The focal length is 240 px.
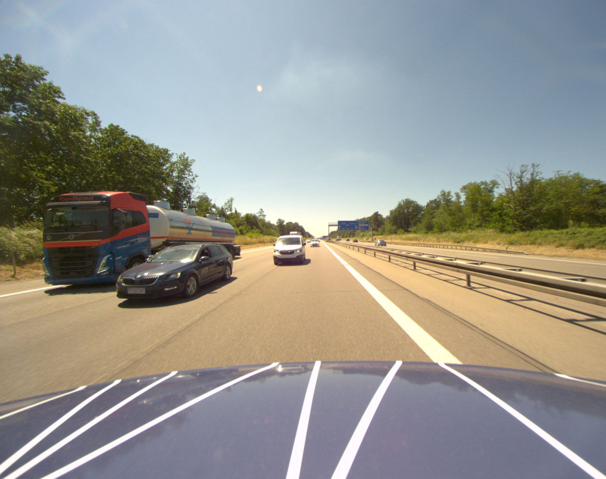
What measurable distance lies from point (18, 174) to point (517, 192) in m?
79.3

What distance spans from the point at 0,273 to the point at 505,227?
68.2 m

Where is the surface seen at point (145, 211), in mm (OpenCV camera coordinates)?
(-6773, -1190, 10834)

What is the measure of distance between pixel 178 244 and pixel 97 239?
4687 mm

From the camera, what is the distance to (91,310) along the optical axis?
21.1ft

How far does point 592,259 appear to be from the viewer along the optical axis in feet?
59.8

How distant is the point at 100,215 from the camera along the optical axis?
10.7 metres

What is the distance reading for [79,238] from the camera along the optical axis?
9.14 m

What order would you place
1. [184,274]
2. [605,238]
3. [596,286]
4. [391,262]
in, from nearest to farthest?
[184,274]
[596,286]
[391,262]
[605,238]

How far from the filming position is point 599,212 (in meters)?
46.8

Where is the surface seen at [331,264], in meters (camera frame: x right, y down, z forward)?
(1.79, 1.54, 14.46)

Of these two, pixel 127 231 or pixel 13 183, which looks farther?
pixel 13 183

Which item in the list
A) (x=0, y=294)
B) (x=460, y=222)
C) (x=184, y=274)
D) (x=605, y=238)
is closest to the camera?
(x=184, y=274)

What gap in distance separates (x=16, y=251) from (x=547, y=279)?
25086 mm

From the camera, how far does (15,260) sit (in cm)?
1244

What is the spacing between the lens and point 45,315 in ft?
20.4

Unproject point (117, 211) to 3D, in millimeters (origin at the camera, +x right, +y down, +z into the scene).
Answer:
(-6926, -1041, 9484)

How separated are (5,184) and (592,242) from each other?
50643 millimetres

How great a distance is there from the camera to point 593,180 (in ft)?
161

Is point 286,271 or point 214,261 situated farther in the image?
point 286,271

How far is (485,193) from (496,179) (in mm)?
3849

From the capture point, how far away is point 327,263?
15.2 m

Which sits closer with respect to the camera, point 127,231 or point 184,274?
point 184,274
